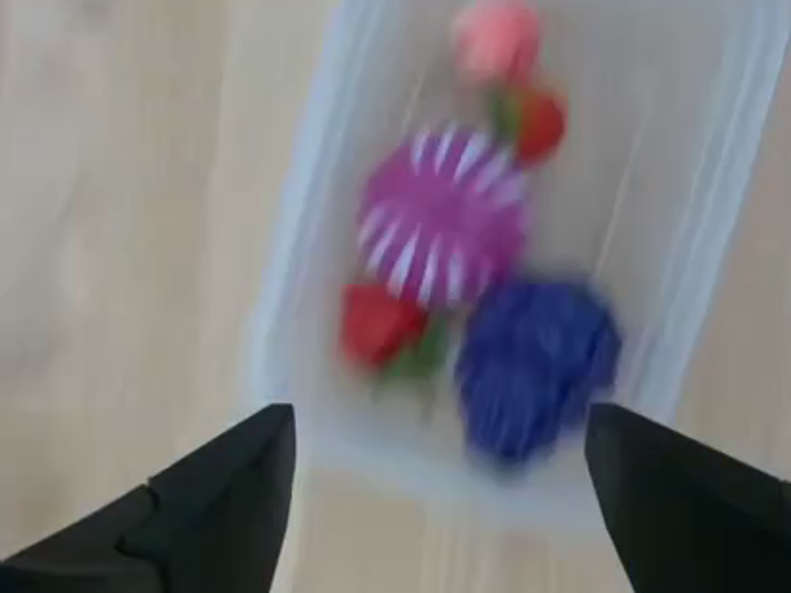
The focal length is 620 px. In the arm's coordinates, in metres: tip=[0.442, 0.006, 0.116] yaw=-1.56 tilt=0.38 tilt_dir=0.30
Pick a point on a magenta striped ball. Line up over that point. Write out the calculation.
Magenta striped ball: pixel (446, 200)
Spot straight below the gripper: (453, 395)
Gap right in the picture ≈ -0.002 m
Gap up in the picture ≈ 0.057 m
Picture right, in the arm's axes = (cos(yaw), sin(yaw)) = (cos(-1.56), sin(-1.56)) = (0.011, -1.000)
Picture up, in the arm's axes = (-sin(yaw), cos(yaw)) = (1.000, 0.011)
Move = gap right × picture right + gap up × picture up = -0.002 × (0.011, -1.000) + 0.057 × (1.000, 0.011) = (0.057, 0.003) m
New position = tip + move = (0.442, 0.006) + (0.057, 0.003) = (0.499, 0.009) m
Distance to move = √(0.057² + 0.003²) = 0.057 m
Lined up before moving (within 0.02 m)? 0.057 ≥ 0.02, so no
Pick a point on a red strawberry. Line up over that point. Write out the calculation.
Red strawberry: pixel (381, 319)
Spot straight below the gripper: (453, 395)
Gap right in the picture ≈ -0.024 m
Gap up in the picture ≈ 0.023 m
Picture right, in the arm's axes = (cos(yaw), sin(yaw)) = (cos(-1.56), sin(-1.56)) = (0.011, -1.000)
Picture up, in the arm's axes = (-sin(yaw), cos(yaw)) = (1.000, 0.011)
Move = gap right × picture right + gap up × picture up = -0.024 × (0.011, -1.000) + 0.023 × (1.000, 0.011) = (0.023, 0.024) m
New position = tip + move = (0.442, 0.006) + (0.023, 0.024) = (0.465, 0.030) m
Distance to move = √(0.023² + 0.024²) = 0.033 m
Lined up before moving (within 0.02 m)? 0.033 ≥ 0.02, so no
